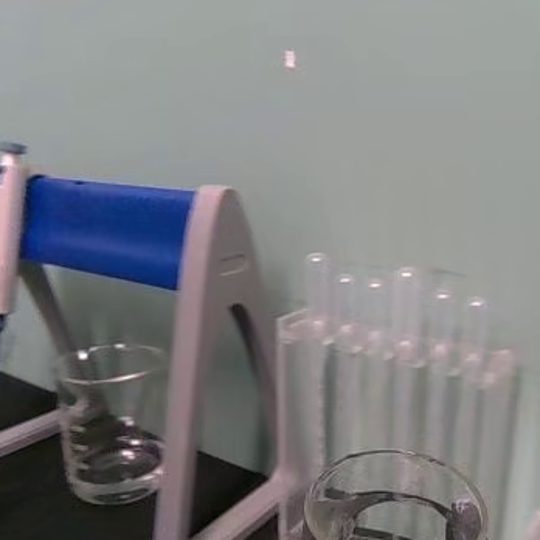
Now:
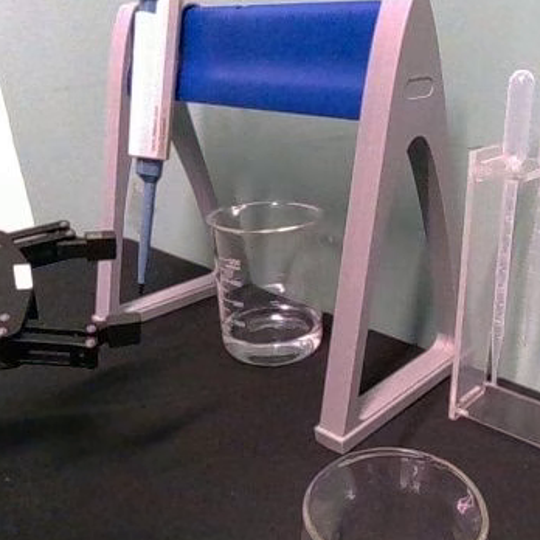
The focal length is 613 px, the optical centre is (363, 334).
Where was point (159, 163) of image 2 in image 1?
[1, 317]
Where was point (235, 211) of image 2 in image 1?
[82, 355]
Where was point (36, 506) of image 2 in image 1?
out of view
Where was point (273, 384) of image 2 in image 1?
[115, 524]
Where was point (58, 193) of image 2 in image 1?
out of view
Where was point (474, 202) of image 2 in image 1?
[286, 360]
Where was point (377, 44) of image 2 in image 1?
[192, 232]
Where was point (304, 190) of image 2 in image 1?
[155, 329]
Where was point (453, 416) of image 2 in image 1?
out of view
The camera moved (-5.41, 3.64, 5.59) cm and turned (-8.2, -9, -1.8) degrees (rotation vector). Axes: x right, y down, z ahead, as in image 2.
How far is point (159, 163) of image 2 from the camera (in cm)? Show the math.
Match in image 1: (1, 317)
Lens distortion: small
With the camera's turn undone = (1, 317) rotated by (8.2, 9, 1.8) degrees = (119, 223)
Parallax in y = 223 - 163 = 60 px
Pixels from centre = 223 - 334 = -111 px
Depth = (focal length × move down - pixels from centre × move ahead) / parallax = (613 × 3.64 - (-111) × 5.59) / 60 = (2231.32 - (-620.49)) / 60 = 2851.81 / 60 = 47.5 cm
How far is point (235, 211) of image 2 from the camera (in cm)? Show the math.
Match in image 1: (82, 355)
Lens distortion: small
With the camera's turn undone = (82, 355) rotated by (8.2, 9, 1.8) degrees = (191, 261)
Parallax in y = 261 - 211 = 50 px
Pixels from centre = 261 - 334 = -73 px
Depth = (focal length × move down - pixels from centre × move ahead) / parallax = (613 × 3.64 - (-73) × 5.59) / 50 = (2231.32 - (-408.07)) / 50 = 2639.39 / 50 = 52.8 cm
